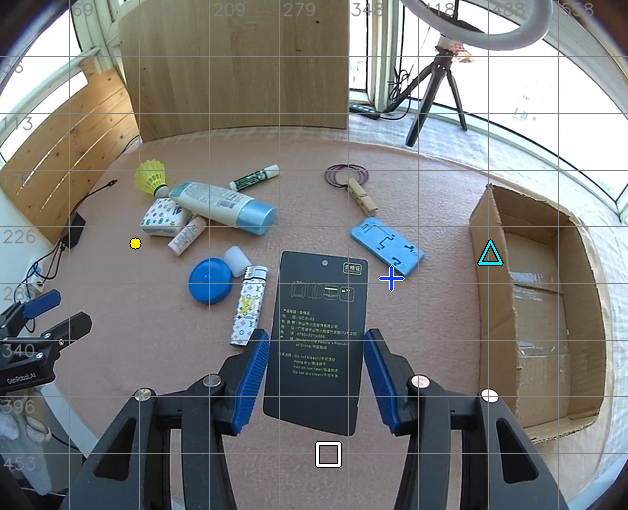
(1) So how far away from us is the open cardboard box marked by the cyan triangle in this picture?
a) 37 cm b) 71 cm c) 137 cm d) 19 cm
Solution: d) 19 cm
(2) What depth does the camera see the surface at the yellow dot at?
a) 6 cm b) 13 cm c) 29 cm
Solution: c) 29 cm
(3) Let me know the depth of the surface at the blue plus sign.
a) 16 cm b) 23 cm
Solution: b) 23 cm
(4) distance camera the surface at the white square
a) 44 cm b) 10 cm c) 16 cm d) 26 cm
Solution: c) 16 cm
